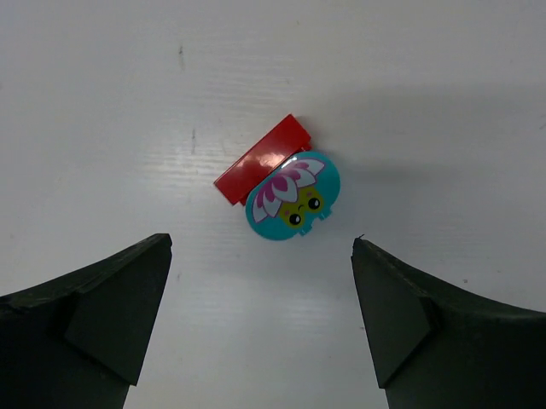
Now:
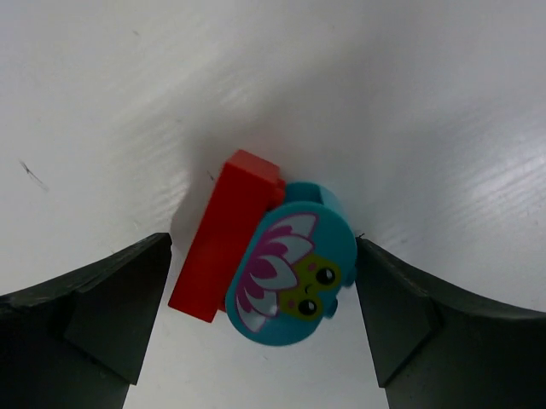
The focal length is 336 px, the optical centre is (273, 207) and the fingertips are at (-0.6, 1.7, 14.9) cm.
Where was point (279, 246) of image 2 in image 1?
[296, 173]
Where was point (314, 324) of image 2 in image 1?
[293, 231]
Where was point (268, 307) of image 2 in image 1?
[272, 209]
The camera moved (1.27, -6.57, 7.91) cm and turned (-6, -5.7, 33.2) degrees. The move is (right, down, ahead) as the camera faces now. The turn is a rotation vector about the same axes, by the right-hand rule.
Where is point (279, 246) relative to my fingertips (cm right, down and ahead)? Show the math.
In image 1: (296, 173)
Lens distortion: small
With the camera's turn undone = (296, 173) rotated by (6, 5.7, -33.2) degrees = (296, 122)
Disparity in y = 122 - 246 = -124 px
Pixels from centre = 122 - 207 = -85 px
Depth = (focal length · move down - pixels from centre · move ahead) / disparity = (336 · (-6.57) - (-85) · 7.91) / (-124) = (-2207.52 - (-672.35)) / (-124) = -1535.17 / (-124) = 12.4 cm
Right of the camera = (x - centre x) · depth / focal length = (279 - 273) · 12.4 / 336 = 0.2 cm
Down from the camera = (y - centre y) · depth / focal length = (246 - 207) · 12.4 / 336 = 1.4 cm
From the fingertips = (right, down, depth) - fingertips = (0.2, 1.4, 12.4) - (-0.6, 1.7, 14.9) = (0.8, -0.3, -2.5) cm
Between the fingers? no
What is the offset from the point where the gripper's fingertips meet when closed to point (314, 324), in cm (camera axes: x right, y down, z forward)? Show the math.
In image 1: (293, 231)
Lens distortion: small
With the camera's turn undone = (293, 231) rotated by (6, 5.7, -33.2) degrees = (325, 173)
Disparity in y = 173 - 324 = -151 px
Pixels from centre = 173 - 207 = -34 px
Depth = (focal length · move down - pixels from centre · move ahead) / disparity = (336 · (-6.57) - (-34) · 7.91) / (-151) = (-2207.52 - (-268.94)) / (-151) = -1938.58 / (-151) = 12.8 cm
Right of the camera = (x - centre x) · depth / focal length = (314 - 273) · 12.8 / 336 = 1.6 cm
Down from the camera = (y - centre y) · depth / focal length = (324 - 207) · 12.8 / 336 = 4.5 cm
From the fingertips = (right, down, depth) - fingertips = (1.6, 4.5, 12.8) - (-0.6, 1.7, 14.9) = (2.2, 2.8, -2.1) cm
Between the fingers? maybe
